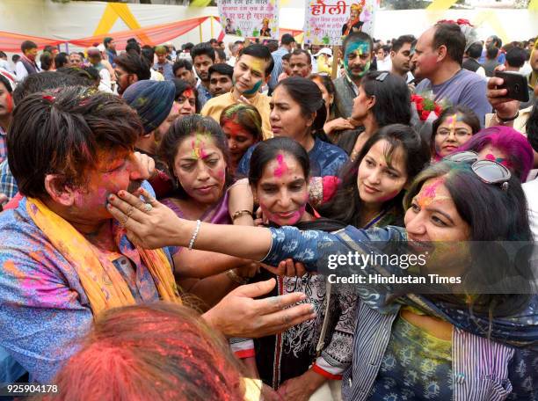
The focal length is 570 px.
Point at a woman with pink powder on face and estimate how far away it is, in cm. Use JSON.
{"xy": [201, 202], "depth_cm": 155.1}
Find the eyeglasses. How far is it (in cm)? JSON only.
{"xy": [483, 168], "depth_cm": 116.5}
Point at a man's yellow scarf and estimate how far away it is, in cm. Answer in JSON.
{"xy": [97, 266], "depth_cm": 109.9}
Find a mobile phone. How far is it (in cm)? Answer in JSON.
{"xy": [513, 85], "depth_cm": 178.5}
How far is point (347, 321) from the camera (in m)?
1.307
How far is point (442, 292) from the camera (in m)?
1.170
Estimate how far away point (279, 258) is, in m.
1.240
